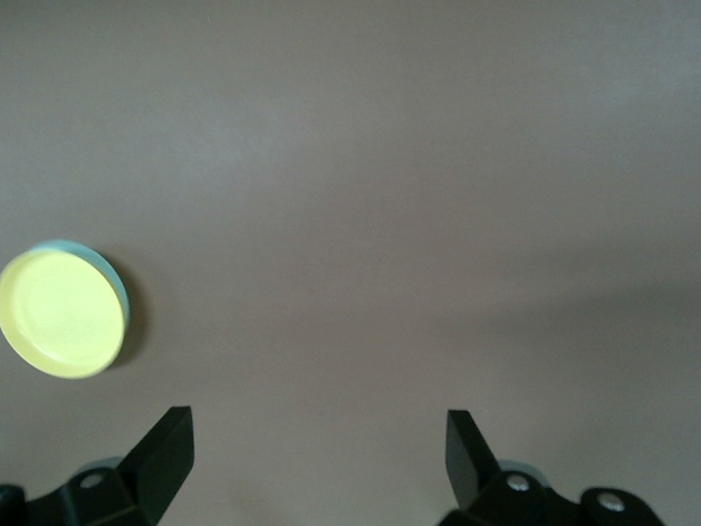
What distance is the spot at pixel (432, 149) from the camera at? 0.525 m, roughly.
What's the z-distance of the spot at pixel (290, 162) from the camera? About 0.550 m.
Find the depth of the spot at pixel (249, 19). Estimated at 0.522 m.
Is the spot at pixel (37, 391) more than 0.4 m from where the picture was taken? Yep.
